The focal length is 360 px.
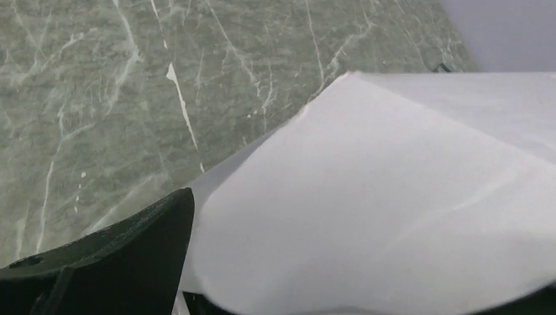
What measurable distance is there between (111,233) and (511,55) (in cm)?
79.6

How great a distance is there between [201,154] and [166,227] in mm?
244

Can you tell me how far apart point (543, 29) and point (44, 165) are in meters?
0.782

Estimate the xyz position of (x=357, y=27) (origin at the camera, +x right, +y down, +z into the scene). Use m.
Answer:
(0.125, -0.205, 0.567)

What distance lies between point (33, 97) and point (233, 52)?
210mm

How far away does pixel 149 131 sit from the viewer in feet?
1.121

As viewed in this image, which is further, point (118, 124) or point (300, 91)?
point (300, 91)

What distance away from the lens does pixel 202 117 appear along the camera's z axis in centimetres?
37.4

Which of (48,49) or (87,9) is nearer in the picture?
(48,49)

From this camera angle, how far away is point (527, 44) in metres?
0.655

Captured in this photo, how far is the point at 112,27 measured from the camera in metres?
0.369

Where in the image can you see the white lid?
(401, 196)

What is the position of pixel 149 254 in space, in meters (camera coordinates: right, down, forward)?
(-0.036, 0.027, 0.102)

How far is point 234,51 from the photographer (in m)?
0.429

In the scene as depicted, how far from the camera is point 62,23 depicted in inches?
13.63

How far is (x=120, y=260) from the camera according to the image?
3.36 inches

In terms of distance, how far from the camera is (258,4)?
48.3cm

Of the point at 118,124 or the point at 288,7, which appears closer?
the point at 118,124
